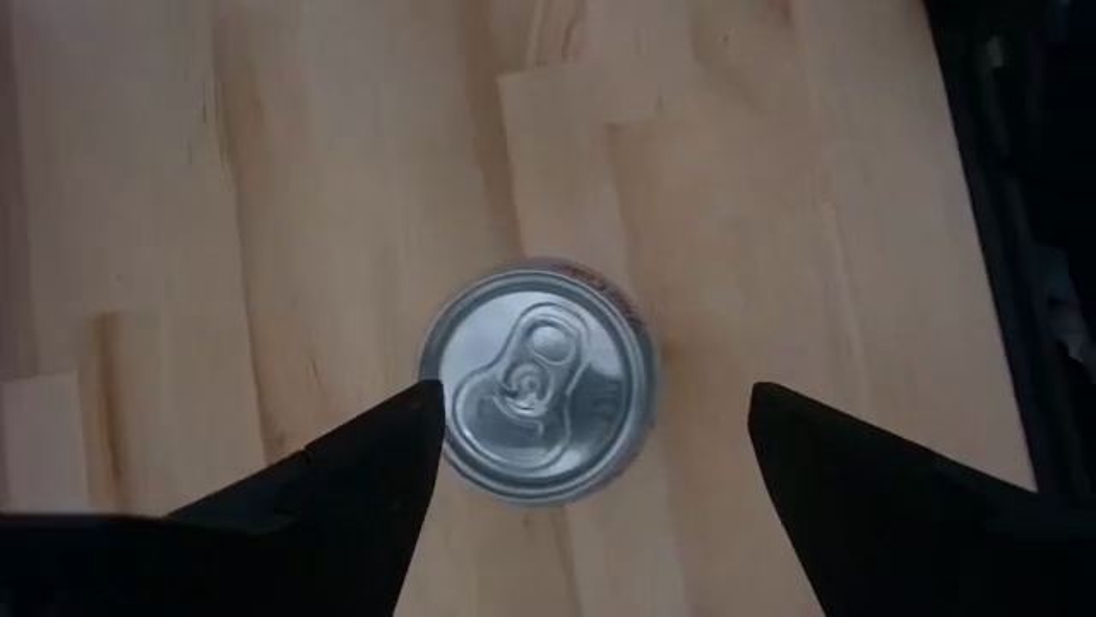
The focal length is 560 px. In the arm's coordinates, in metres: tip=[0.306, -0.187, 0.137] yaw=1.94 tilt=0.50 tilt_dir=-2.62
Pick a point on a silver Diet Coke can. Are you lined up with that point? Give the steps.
Silver Diet Coke can: pixel (540, 381)
Where the gripper would land: (602, 408)
Offset right in the picture: about -0.014 m
Offset up in the picture: about 0.006 m
Picture right, in the arm's axes = (cos(yaw), sin(yaw)) = (cos(1.94), sin(1.94)) = (-0.361, 0.933)
Picture up, in the arm's axes = (-sin(yaw), cos(yaw)) = (-0.933, -0.361)
Move = offset right * picture right + offset up * picture up = -0.014 * (-0.361, 0.933) + 0.006 * (-0.933, -0.361) = (-0.001, -0.015) m
Goal = tip + move = (0.306, -0.187) + (-0.001, -0.015) = (0.305, -0.202) m
Length of the move = sqrt((-0.001)^2 + (-0.015)^2) = 0.015 m
Lined up (within 0.02 m)? 0.015 < 0.02, so yes
